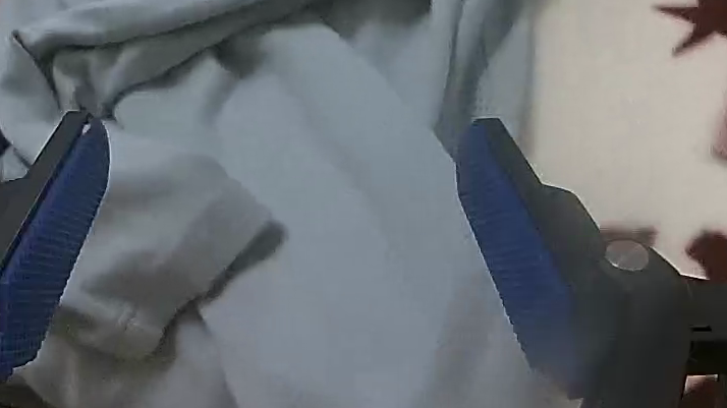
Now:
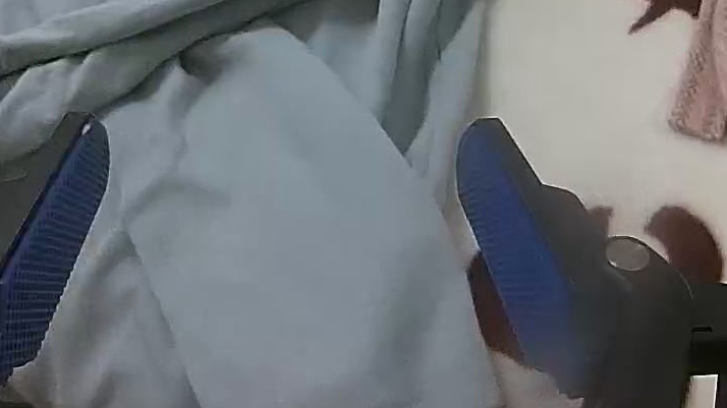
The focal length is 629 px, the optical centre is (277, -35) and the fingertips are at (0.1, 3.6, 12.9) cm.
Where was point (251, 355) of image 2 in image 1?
[295, 367]
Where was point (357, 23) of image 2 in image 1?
[402, 23]
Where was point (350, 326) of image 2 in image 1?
[401, 342]
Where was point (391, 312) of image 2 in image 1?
[444, 332]
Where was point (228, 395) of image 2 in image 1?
[270, 404]
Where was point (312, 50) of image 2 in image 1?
[356, 50]
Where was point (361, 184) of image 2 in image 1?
[411, 197]
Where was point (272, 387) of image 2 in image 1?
[317, 400]
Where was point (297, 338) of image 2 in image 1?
[345, 352]
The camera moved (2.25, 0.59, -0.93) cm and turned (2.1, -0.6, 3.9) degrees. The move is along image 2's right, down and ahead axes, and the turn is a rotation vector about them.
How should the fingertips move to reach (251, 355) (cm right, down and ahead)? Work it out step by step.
Match in image 1: (295, 367)
Lens distortion: too large to triangulate
Depth ≈ 15.8 cm
Right of the camera ≈ -0.8 cm
Down from the camera ≈ 11.4 cm
From the fingertips = (right, down, depth) − fingertips = (-0.8, 11.4, 15.8) − (0.1, 3.6, 12.9) = (-0.9, 7.8, 2.9) cm
Between the fingers? no
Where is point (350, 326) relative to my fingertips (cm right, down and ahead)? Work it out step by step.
Match in image 1: (401, 342)
Lens distortion: too large to triangulate
Depth ≈ 15.2 cm
Right of the camera ≈ 2.0 cm
Down from the camera ≈ 9.9 cm
From the fingertips = (right, down, depth) − fingertips = (2.0, 9.9, 15.2) − (0.1, 3.6, 12.9) = (1.9, 6.3, 2.3) cm
Between the fingers? no
